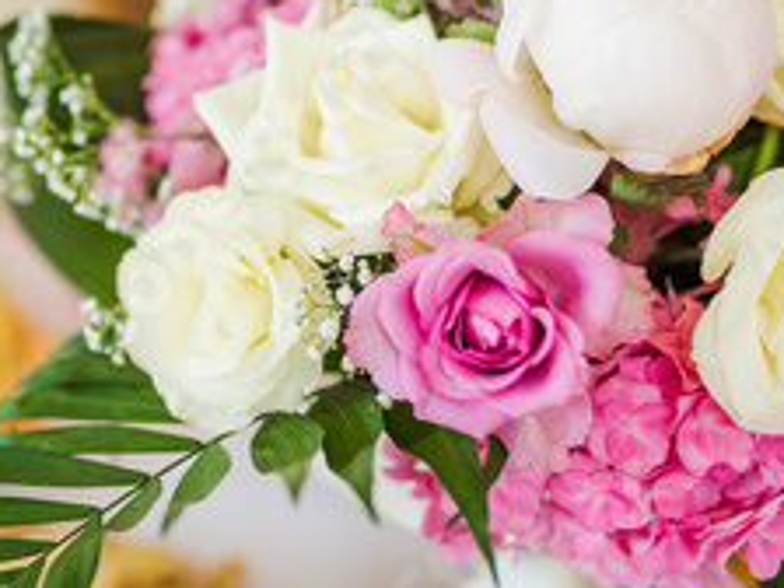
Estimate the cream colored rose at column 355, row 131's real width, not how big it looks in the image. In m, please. Roughly 0.073 m.
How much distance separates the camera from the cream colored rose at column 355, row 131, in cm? Roughly 39.2 cm.
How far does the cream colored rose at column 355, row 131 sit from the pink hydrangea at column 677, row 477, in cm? Roughly 10.9 cm.
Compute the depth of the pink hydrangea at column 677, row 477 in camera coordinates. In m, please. Roughly 0.392 m.
